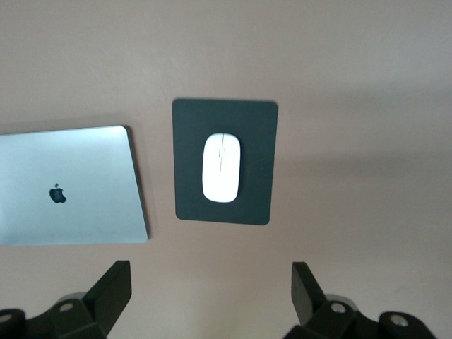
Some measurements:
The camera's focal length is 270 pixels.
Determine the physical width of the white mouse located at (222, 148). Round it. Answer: It measures about 6 cm.
